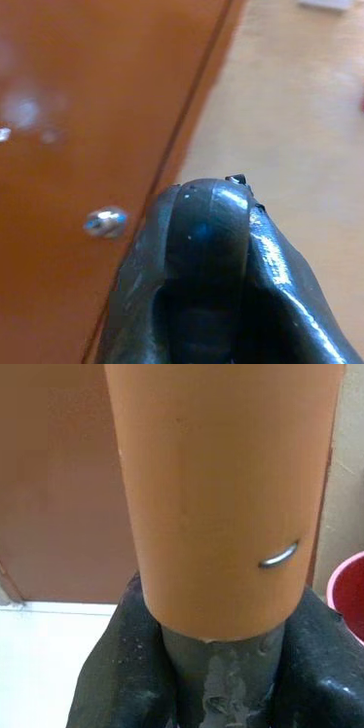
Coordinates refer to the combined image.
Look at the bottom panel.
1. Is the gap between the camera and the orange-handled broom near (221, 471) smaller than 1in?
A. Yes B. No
B
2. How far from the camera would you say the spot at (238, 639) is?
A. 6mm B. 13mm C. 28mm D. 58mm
D
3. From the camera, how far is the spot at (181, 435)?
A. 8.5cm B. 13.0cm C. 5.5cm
C
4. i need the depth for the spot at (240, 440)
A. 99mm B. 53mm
B
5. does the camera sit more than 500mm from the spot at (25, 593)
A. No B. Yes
B
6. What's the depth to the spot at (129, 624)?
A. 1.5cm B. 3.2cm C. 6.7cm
C
